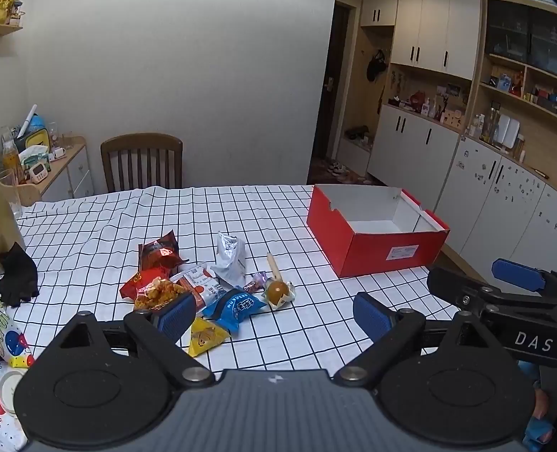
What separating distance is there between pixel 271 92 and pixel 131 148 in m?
0.707

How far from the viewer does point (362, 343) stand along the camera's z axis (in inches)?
13.92

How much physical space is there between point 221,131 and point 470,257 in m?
1.812

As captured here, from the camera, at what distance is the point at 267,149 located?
1.350 meters

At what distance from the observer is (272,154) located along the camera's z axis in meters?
1.373

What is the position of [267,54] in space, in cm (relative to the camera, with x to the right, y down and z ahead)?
(-5.0, -80.8, 106.7)

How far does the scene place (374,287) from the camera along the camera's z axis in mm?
457

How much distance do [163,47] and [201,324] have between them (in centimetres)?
114.0

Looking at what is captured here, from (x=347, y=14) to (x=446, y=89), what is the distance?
56.34 inches

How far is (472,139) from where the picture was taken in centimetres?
143.2

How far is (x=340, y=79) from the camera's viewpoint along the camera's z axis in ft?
8.699

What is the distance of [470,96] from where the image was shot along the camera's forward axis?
137.3cm

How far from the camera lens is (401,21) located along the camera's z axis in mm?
1674

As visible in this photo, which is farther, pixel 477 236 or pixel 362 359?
pixel 477 236

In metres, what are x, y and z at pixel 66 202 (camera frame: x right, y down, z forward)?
(-0.576, -0.069, 0.556)

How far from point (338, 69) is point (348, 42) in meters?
0.355

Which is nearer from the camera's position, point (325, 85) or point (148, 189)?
point (148, 189)

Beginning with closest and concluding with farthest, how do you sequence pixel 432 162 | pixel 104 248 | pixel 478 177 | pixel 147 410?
pixel 147 410
pixel 104 248
pixel 478 177
pixel 432 162

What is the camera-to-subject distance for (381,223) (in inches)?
25.87

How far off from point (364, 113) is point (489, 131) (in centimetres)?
161.2

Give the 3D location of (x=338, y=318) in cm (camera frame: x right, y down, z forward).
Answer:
(9.3, 14.4, 39.1)

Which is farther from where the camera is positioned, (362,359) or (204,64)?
(204,64)

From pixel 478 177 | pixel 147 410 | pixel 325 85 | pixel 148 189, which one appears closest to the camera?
pixel 147 410
